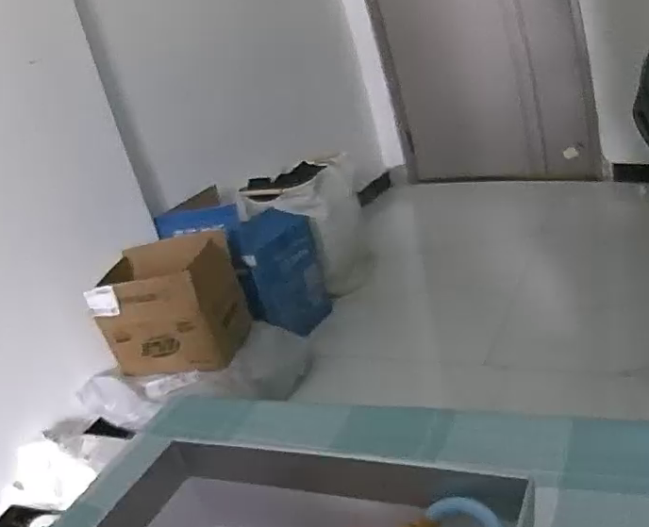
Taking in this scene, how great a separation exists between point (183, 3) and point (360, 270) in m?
0.94

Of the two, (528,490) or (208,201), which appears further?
(208,201)

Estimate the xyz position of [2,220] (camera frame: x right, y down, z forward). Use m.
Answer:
(-0.620, -0.124, 1.025)

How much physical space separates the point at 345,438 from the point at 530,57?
2.19 meters

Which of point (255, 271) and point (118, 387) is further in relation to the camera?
point (255, 271)

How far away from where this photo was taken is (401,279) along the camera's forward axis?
162.6cm

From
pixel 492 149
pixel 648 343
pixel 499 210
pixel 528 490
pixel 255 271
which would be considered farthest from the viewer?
pixel 492 149

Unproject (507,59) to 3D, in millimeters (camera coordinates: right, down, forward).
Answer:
(711, -866, 2193)

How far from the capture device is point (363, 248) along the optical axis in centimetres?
169.3

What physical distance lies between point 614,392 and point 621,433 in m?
0.77

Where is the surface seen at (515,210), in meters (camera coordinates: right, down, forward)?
(0.669, -0.215, 2.010)

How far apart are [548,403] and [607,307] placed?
408 mm

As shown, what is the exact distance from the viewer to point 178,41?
1.51m

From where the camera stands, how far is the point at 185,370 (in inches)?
44.54

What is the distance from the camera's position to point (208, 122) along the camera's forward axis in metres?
1.60

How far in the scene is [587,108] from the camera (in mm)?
2108

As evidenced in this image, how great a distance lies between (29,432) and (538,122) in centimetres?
209.7

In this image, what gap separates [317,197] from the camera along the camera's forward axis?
1.50 m

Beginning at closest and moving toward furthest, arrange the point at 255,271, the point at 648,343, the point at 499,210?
the point at 648,343 → the point at 255,271 → the point at 499,210

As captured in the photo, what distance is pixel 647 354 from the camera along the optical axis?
3.415ft

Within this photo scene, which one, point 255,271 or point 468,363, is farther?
point 255,271

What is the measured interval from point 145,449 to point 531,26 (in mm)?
2230

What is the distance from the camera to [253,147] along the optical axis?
177.3 cm
